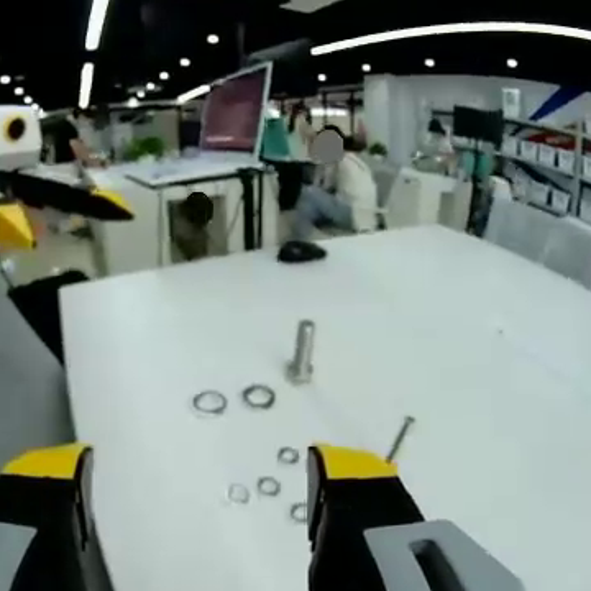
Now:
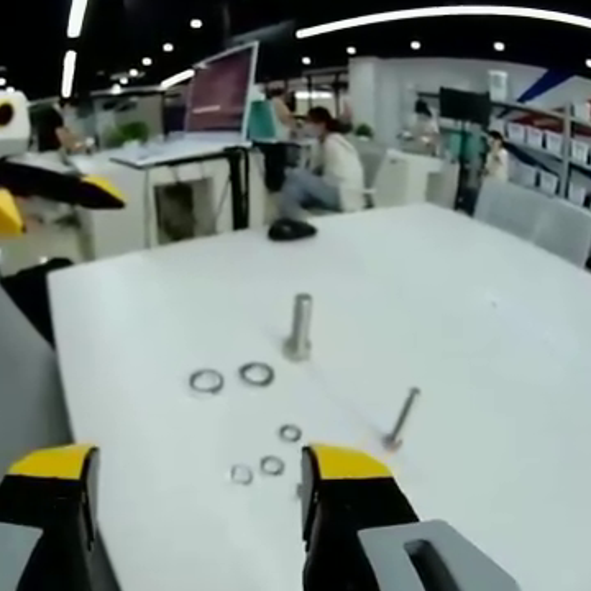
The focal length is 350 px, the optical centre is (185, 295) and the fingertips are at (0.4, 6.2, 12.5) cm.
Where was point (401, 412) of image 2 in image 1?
[396, 438]
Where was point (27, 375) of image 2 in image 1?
[35, 389]
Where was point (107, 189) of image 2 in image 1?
[120, 204]
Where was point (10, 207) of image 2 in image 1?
[22, 224]
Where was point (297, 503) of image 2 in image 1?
[292, 521]
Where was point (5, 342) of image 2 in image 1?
[14, 356]
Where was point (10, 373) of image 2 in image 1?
[19, 387]
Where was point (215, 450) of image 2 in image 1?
[216, 469]
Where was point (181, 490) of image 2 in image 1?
[180, 506]
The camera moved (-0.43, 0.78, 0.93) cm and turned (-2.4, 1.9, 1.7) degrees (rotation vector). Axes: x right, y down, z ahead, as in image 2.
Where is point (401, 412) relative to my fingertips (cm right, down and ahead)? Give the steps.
In image 1: (396, 438)
Lens distortion: too large to triangulate
Depth by eye ≈ 21.2 cm
Right of the camera ≈ 15.9 cm
Down from the camera ≈ 8.7 cm
From the fingertips = (right, down, depth) − fingertips = (15.9, 8.7, 21.2) − (0.4, 6.2, 12.5) = (15.5, 2.5, 8.7) cm
Between the fingers? no
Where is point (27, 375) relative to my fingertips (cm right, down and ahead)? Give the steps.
In image 1: (35, 389)
Lens distortion: too large to triangulate
Depth by eye ≈ 30.9 cm
Right of the camera ≈ -15.4 cm
Down from the camera ≈ 7.8 cm
From the fingertips = (right, down, depth) − fingertips = (-15.4, 7.8, 30.9) − (0.4, 6.2, 12.5) = (-15.8, 1.6, 18.4) cm
Between the fingers? no
